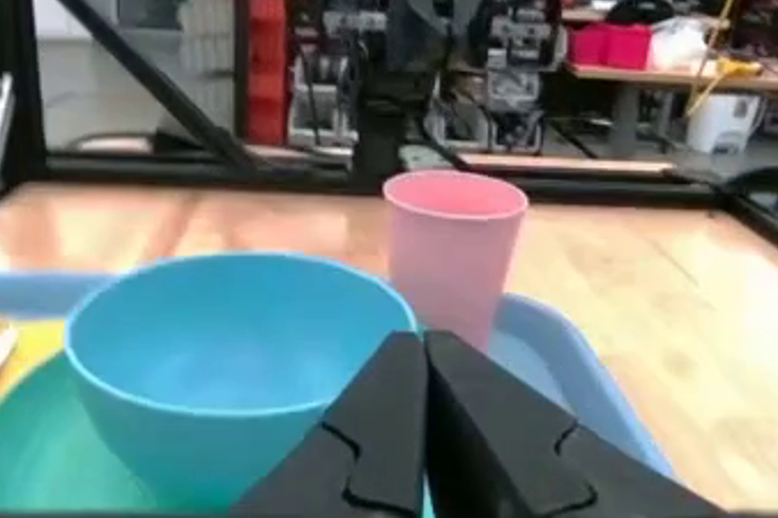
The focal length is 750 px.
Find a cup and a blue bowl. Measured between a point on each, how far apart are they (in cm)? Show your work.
Cup: pixel (456, 282), depth ≈ 41.0 cm
Blue bowl: pixel (219, 344), depth ≈ 37.9 cm
Difference across the image ≈ 12.9 cm
Depth difference = 41.0 − 37.9 = 3.1 cm
Total distance = √(difference across the image² + depth difference²) = √(12.9² + 3.1²) = 13.3 cm
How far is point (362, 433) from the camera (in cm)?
7.2
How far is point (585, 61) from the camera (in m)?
2.38
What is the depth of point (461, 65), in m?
0.55
